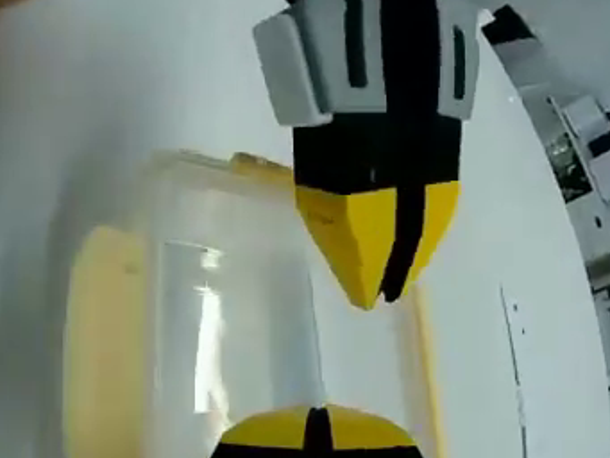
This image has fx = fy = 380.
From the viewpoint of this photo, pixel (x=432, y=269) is 34.2 cm away.
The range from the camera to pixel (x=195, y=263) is 20.7 cm.
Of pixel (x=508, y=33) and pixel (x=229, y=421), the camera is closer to pixel (x=229, y=421).
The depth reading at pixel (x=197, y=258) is 20.9 cm.
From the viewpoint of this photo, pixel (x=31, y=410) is 12.4 cm away.
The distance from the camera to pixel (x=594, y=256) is 175.9 cm.
